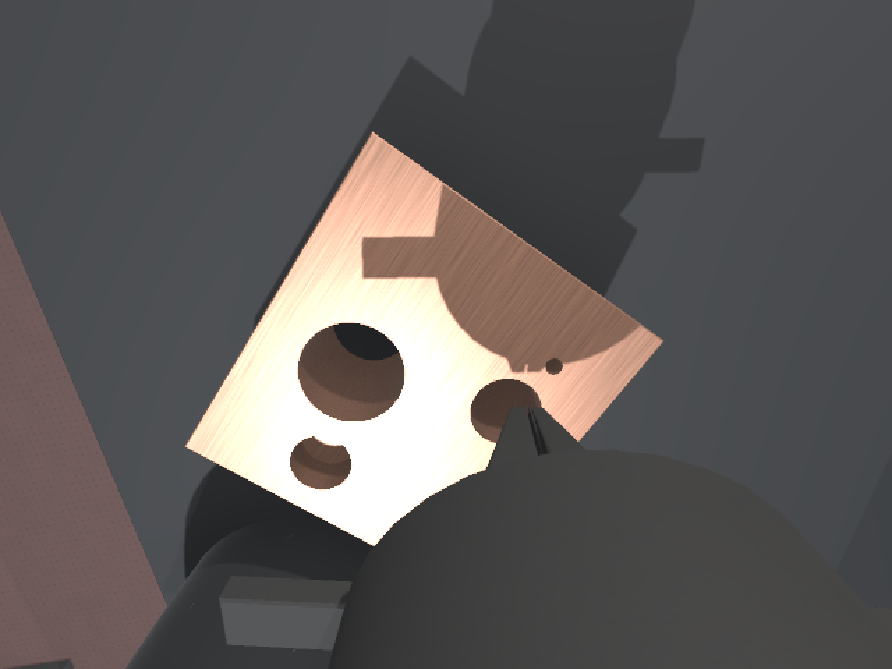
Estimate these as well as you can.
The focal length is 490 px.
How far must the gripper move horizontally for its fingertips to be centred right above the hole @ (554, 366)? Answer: 19 millimetres.
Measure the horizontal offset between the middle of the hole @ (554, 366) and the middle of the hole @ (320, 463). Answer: 99 millimetres.
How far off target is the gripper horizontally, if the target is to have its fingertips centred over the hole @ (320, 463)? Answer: 81 millimetres.
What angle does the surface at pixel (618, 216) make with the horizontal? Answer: 0°.
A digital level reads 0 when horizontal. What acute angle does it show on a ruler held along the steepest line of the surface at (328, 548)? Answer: 86°.
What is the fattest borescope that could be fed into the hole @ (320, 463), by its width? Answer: 24 millimetres.
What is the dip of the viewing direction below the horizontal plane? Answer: 73°.
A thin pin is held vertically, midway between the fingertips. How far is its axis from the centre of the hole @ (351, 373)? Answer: 61 millimetres.
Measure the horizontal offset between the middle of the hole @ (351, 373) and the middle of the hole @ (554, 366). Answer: 76 millimetres.
